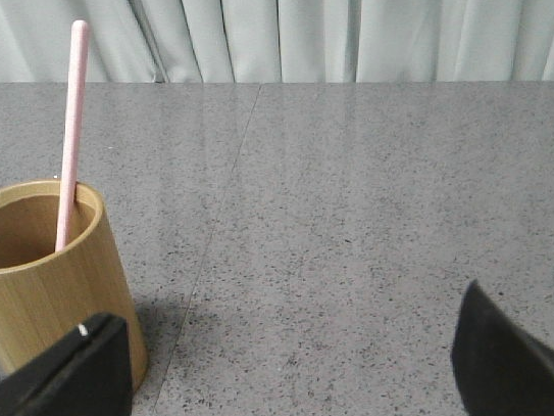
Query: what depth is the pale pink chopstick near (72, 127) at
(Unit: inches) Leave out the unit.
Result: 10.9
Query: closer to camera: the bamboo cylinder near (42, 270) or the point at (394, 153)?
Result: bamboo cylinder near (42, 270)
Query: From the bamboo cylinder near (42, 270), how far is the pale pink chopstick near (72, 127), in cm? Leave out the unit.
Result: 8.1
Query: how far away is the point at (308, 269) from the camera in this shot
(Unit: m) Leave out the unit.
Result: 0.415
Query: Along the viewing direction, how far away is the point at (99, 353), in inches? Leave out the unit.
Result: 3.9
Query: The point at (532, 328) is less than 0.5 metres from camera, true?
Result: yes
